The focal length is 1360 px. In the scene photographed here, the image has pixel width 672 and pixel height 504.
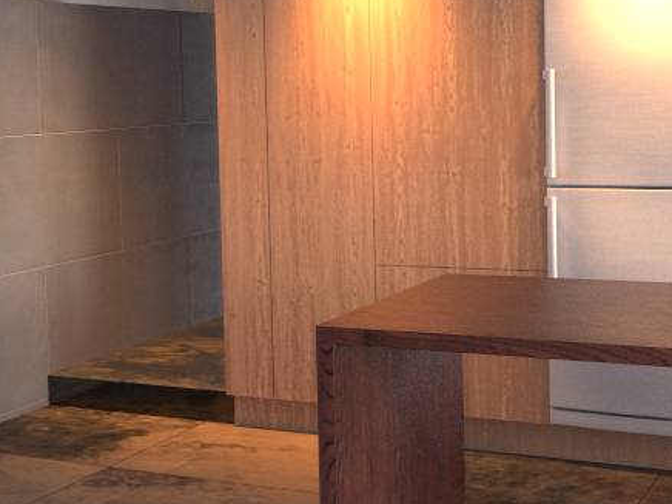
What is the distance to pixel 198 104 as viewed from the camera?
8577 millimetres

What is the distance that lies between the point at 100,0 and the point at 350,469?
179 inches

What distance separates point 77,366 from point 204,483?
6.17 feet

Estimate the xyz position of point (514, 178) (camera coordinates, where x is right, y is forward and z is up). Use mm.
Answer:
(766, 5994, 324)

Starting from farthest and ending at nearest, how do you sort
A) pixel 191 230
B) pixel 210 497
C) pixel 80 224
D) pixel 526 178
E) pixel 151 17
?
pixel 191 230 → pixel 151 17 → pixel 80 224 → pixel 526 178 → pixel 210 497

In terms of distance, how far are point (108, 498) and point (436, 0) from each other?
256 cm

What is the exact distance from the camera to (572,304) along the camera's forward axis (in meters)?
4.28

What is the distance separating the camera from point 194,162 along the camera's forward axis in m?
8.57

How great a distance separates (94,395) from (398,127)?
87.2 inches

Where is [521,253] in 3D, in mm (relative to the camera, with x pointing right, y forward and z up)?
(800, 6021, -3)

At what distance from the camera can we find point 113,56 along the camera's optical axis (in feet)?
25.2

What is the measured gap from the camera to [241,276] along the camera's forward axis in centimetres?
659

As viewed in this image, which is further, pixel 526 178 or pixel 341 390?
pixel 526 178

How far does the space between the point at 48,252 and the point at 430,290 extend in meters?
3.15

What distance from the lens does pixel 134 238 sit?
26.1 feet

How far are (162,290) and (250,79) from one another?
2196mm

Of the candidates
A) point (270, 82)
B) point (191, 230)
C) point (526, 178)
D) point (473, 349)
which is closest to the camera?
point (473, 349)

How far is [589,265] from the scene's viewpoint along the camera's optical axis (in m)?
5.85

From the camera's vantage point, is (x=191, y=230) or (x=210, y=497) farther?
(x=191, y=230)

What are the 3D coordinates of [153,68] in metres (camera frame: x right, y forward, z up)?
(-1.09, 8.07, 1.10)

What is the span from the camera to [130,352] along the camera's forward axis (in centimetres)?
779

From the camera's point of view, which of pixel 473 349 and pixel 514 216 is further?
pixel 514 216

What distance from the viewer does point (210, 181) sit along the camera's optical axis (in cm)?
876
